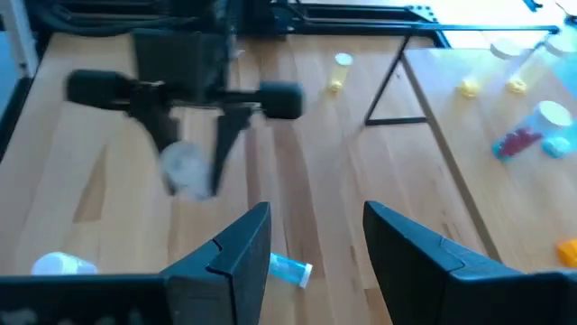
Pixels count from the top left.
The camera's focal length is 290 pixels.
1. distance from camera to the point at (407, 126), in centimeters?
The point at (407, 126) has a depth from the camera of 48.5cm.
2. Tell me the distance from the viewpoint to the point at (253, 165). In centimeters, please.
The camera sees the point at (253, 165) at a depth of 41.7cm.
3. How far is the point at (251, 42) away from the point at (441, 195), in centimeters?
The actual distance between the point at (251, 42) and the point at (441, 195) is close to 41.6cm.
